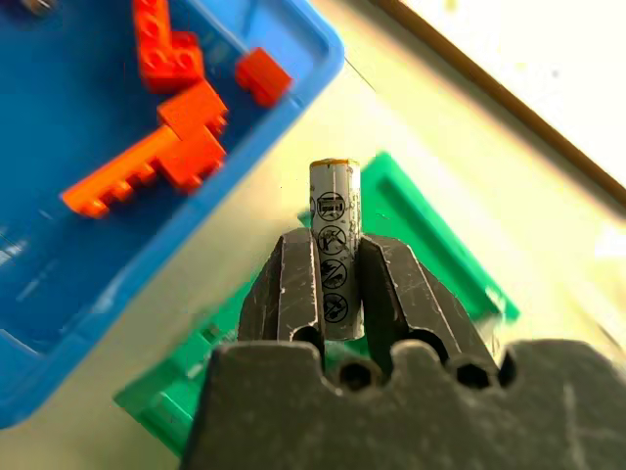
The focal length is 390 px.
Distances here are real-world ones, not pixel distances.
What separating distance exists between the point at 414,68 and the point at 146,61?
18.6 centimetres

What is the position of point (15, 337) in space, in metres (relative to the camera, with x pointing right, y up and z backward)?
(-0.140, -0.049, -0.182)

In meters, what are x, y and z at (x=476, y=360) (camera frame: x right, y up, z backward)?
(0.027, -0.020, -0.062)

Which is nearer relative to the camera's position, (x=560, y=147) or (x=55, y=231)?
(x=55, y=231)

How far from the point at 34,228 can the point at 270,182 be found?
4.88 inches

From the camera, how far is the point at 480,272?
262 millimetres

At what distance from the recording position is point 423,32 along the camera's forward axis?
27.4 centimetres

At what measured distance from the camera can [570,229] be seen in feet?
1.060

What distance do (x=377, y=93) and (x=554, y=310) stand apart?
0.731 feet

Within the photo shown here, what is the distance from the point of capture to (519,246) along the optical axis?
303mm

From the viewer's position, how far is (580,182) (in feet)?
1.088

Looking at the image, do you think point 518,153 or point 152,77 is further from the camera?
point 518,153

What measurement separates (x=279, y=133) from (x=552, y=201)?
257 millimetres

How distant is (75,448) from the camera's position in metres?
0.186

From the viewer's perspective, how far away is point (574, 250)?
0.322 meters

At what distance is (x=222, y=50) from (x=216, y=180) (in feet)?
0.303

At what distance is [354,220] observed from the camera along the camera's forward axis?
10.5 centimetres

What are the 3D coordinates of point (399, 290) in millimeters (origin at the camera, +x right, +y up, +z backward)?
(17, -10, -73)

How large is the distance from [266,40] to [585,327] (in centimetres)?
33.0

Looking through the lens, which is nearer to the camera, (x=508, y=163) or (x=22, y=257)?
(x=22, y=257)

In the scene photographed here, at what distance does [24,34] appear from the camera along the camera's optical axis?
0.201 metres
